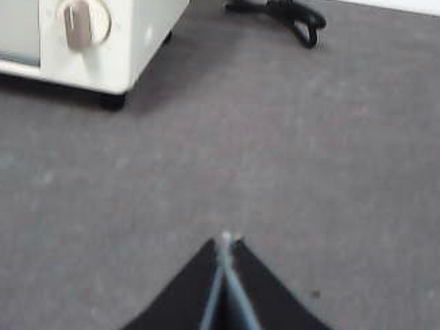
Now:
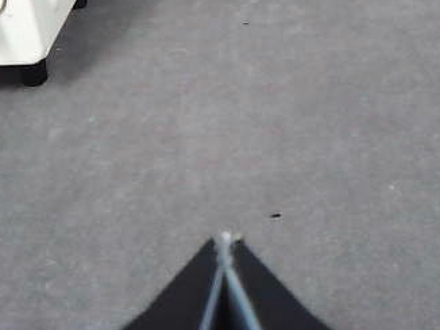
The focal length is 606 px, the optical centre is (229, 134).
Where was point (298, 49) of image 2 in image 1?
[362, 132]
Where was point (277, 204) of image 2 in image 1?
[318, 284]
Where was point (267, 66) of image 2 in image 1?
[329, 143]
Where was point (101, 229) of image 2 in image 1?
[150, 267]
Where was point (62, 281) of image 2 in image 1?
[107, 311]
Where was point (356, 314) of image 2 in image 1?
out of view
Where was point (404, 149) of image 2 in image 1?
out of view
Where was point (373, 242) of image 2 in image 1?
out of view
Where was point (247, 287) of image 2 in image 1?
on the gripper
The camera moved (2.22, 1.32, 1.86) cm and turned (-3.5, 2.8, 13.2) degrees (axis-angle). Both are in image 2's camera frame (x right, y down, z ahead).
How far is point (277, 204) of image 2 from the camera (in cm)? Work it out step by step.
Same point in image 1: (318, 284)
Lens distortion: small
With the camera's turn undone = (318, 284) rotated by (3.5, -2.8, -13.2) degrees = (314, 224)
Shift in x = 314 − 277 = 37 px
Pixels from centre = 314 − 229 = 85 px
Depth = (focal length × move right − pixels from centre × move ahead) ÷ shift = (606 × 2.22 − 85 × 1.86) ÷ 37 = (1345.32 − 158.1) ÷ 37 = 1187.22 ÷ 37 = 32.1 cm
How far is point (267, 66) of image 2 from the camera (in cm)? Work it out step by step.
Same point in image 1: (329, 143)
Lens distortion: small
With the camera's turn undone = (329, 143) rotated by (3.5, -2.8, -13.2) degrees = (294, 87)
Shift in x = 294 − 267 = 27 px
Pixels from centre = 294 − 229 = 65 px
Depth = (focal length × move right − pixels from centre × move ahead) ÷ shift = (606 × 2.22 − 65 × 1.86) ÷ 27 = (1345.32 − 120.9) ÷ 27 = 1224.42 ÷ 27 = 45.3 cm
